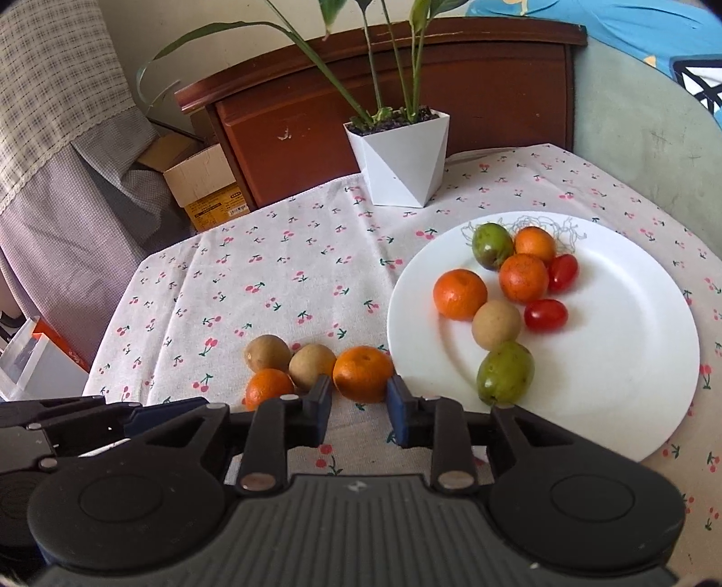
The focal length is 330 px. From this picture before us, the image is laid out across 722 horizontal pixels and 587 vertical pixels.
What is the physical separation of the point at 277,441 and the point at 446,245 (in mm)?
196

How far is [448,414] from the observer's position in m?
0.09

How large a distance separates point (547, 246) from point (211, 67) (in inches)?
29.22

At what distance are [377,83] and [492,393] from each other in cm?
28.3

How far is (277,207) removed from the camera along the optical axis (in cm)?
37.1

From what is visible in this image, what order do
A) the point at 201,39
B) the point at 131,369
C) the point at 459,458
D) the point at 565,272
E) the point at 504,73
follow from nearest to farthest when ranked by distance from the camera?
the point at 459,458 < the point at 565,272 < the point at 131,369 < the point at 504,73 < the point at 201,39

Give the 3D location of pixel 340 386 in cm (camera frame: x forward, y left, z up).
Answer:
(14.7, 0.7, -3.7)

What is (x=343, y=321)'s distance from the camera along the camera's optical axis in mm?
223

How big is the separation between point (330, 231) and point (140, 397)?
0.731 ft

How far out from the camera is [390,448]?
0.15 metres

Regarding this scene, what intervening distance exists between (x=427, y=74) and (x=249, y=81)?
0.19m

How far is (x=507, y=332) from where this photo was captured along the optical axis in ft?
0.52

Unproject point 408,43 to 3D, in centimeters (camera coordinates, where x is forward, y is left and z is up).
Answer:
(25.7, -5.2, 25.8)

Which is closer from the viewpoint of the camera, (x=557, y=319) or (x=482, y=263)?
(x=557, y=319)

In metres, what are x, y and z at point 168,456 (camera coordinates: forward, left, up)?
(0.056, 0.039, -0.031)

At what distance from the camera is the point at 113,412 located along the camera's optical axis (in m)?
0.13

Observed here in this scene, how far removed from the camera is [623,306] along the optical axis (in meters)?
0.17

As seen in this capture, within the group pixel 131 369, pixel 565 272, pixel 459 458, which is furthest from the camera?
pixel 131 369

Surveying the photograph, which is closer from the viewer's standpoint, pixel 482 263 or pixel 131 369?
pixel 482 263

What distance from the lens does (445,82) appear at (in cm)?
30.5

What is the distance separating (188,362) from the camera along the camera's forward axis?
227mm

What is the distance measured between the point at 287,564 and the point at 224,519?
1.4cm
